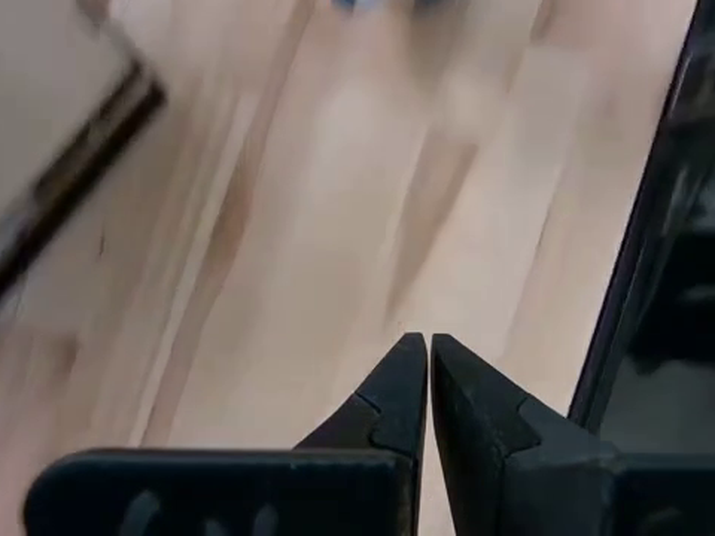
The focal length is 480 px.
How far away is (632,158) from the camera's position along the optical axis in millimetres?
282

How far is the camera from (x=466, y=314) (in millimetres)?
275

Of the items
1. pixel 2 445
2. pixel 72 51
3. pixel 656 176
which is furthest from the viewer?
pixel 656 176

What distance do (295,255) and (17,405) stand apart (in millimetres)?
162

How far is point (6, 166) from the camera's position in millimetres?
215

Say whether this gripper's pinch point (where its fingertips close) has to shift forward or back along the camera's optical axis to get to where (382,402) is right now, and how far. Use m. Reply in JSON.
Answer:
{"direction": "back", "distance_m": 0.038}

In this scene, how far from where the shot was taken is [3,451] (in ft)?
0.847

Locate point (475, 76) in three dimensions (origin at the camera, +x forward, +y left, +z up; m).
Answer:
(0.276, -0.069, 0.111)

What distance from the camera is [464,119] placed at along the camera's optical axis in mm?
275

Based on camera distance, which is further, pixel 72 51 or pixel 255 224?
pixel 255 224

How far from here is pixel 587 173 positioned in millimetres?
280

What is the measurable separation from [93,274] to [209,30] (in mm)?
144

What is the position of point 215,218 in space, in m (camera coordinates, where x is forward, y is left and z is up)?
(0.266, 0.076, 0.027)

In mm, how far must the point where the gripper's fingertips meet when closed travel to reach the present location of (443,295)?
169

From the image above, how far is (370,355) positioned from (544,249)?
120mm

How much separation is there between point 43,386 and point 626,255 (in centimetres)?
33.4

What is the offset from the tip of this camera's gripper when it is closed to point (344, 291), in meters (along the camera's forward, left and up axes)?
(0.162, 0.024, 0.007)

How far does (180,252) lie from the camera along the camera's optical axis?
26.4 cm

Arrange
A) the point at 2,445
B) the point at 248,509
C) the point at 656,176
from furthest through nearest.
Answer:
the point at 656,176, the point at 2,445, the point at 248,509

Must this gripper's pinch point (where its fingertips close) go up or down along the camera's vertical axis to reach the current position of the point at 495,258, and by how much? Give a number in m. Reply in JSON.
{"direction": "up", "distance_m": 0.026}

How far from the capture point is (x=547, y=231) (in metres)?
0.279

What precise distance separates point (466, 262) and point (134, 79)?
190mm

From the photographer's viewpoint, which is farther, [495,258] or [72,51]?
[495,258]

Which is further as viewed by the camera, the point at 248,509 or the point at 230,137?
the point at 230,137

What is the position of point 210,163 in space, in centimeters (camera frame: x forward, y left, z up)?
(26.5, 7.8, 5.6)

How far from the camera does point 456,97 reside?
10.82 inches

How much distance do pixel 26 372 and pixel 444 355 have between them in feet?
0.837
